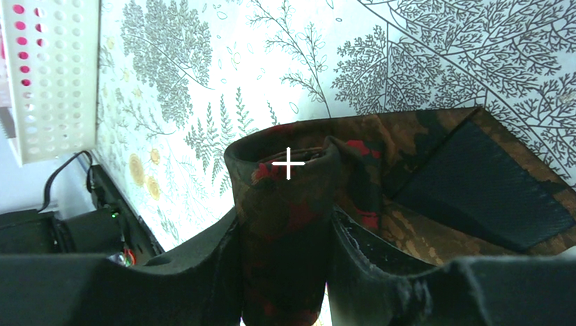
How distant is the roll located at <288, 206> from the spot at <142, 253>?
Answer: 32.8 cm
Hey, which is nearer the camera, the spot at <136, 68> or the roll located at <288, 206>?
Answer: the roll located at <288, 206>
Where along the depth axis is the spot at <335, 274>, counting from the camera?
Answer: 9.7 cm
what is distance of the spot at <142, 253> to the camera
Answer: 36.2 cm
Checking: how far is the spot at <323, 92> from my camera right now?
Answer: 16.6 cm
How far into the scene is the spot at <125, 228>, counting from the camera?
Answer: 37.2 cm
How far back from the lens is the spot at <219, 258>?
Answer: 7.7 cm
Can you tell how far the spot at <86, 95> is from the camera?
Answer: 37.3 cm
